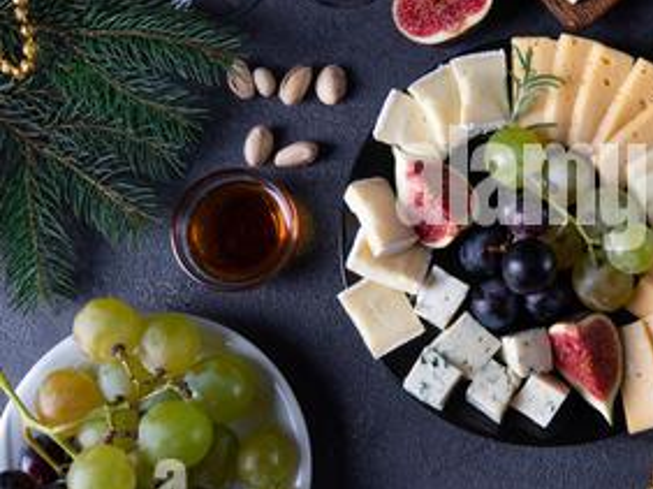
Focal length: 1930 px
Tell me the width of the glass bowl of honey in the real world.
Approx. 8.3 centimetres.
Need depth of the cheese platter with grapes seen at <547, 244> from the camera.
Approx. 117.5 centimetres.
